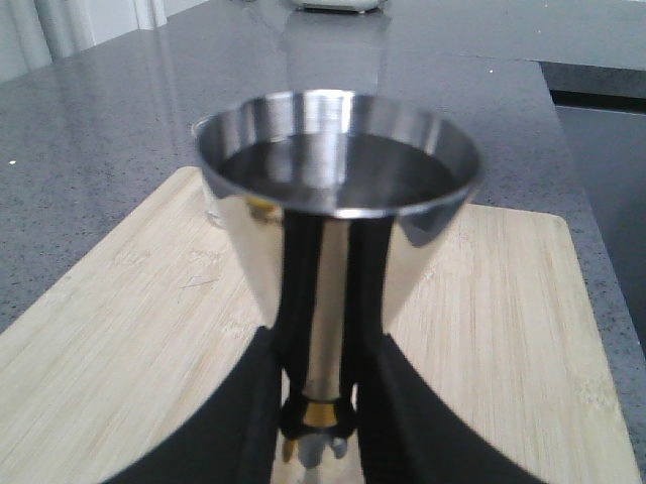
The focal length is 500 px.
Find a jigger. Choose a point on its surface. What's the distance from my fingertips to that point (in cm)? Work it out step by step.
Where the fingertips would meet: at (321, 362), depth ≈ 11.6 cm
Jigger: at (339, 187), depth ≈ 10.4 cm
Ahead = object depth - fingertip depth = 10.4 - 11.6 = -1.2 cm
Right of the fingertips ≈ 0.4 cm
Down from the fingertips ≈ -4.0 cm
Distance = √(ahead² + right² + down²) = √((-1.2)² + 0.4² + (-4.0)²) = 4.2 cm
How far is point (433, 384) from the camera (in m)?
0.22
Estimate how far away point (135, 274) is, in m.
0.28
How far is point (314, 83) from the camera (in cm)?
61.5
